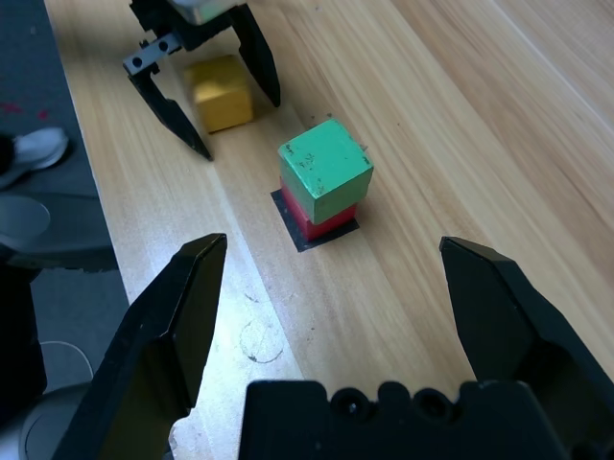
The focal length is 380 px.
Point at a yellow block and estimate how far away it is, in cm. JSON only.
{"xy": [219, 92], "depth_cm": 27.9}
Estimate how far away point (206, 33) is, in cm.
25.3
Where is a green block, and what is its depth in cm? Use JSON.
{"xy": [324, 169], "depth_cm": 21.4}
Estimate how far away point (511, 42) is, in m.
0.342
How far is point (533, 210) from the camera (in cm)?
27.9
